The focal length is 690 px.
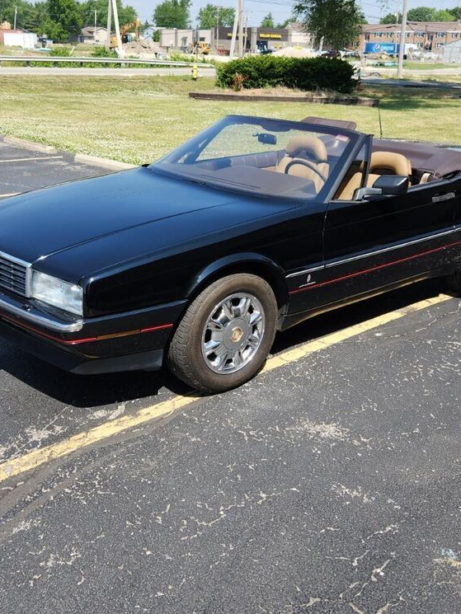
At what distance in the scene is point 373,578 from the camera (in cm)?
262

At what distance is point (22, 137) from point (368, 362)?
397 inches

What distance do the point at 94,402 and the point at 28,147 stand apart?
9.17 meters

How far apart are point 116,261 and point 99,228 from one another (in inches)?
16.5

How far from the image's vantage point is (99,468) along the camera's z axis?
3.20m

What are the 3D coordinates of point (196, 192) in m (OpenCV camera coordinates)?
(-0.21, -0.72, 4.24)

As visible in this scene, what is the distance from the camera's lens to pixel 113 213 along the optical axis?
12.7 feet

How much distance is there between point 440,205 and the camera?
4.86 m

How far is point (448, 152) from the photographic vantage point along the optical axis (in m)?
5.39

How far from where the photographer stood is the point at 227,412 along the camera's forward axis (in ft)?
12.2

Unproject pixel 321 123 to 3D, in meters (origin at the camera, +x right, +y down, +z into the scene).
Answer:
(0.62, -1.26, 4.66)

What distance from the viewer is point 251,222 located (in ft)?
12.4

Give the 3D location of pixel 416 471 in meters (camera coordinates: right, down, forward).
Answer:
(0.86, 0.76, 3.27)

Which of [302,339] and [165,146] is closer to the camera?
[302,339]

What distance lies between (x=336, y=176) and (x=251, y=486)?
2058mm

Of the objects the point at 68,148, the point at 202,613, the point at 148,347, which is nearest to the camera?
the point at 202,613

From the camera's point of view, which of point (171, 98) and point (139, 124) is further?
point (171, 98)

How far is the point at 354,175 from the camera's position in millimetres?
4385

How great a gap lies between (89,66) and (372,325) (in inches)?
1559

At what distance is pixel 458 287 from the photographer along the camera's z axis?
546 cm

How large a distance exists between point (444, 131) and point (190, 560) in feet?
52.1

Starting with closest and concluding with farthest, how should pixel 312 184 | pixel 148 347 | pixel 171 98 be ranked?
pixel 148 347
pixel 312 184
pixel 171 98

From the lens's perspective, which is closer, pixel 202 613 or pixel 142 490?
pixel 202 613
